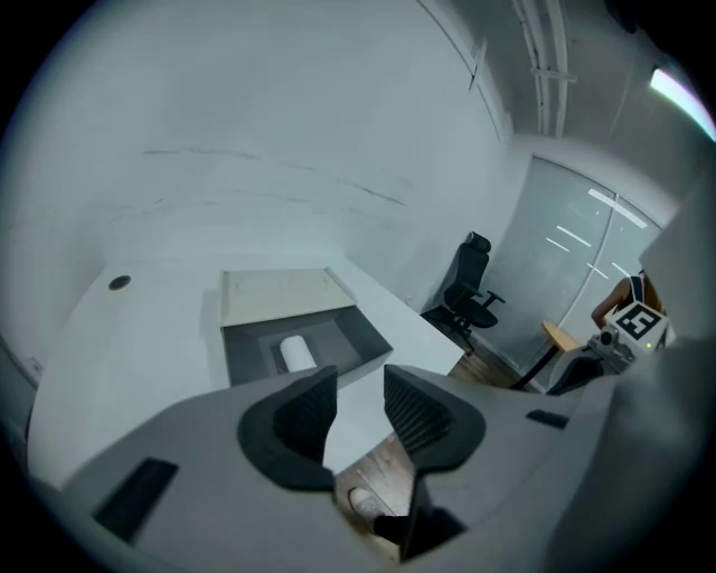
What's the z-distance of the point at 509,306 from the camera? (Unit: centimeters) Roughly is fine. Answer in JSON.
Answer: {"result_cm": 160}
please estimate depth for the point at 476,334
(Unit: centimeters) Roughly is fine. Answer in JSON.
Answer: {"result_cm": 191}
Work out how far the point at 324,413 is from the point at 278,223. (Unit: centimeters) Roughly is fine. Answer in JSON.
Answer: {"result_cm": 53}
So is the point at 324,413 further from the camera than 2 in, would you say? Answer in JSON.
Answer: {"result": true}
